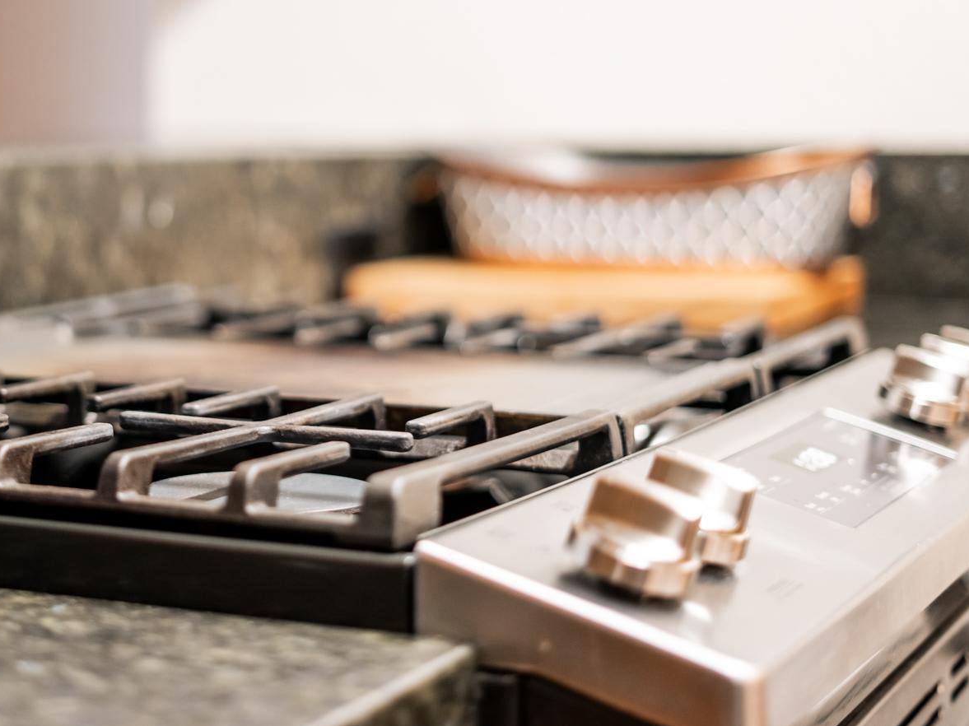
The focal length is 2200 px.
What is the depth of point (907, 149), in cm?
165.1
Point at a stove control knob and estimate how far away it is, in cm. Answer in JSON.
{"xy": [640, 537], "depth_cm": 85.2}
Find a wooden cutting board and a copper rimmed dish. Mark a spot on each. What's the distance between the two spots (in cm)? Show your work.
Wooden cutting board: pixel (609, 292), depth: about 157.2 cm
Copper rimmed dish: pixel (657, 207), depth: about 166.2 cm
Offset across the image: about 7.9 cm
Depth offset = 166.2 - 157.2 = 9.0 cm
Distance = sqrt(offset across the image^2 + depth offset^2) = sqrt(7.9^2 + 9.0^2) = 12.0 cm
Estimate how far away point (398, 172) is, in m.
1.821
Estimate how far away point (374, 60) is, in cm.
192.3
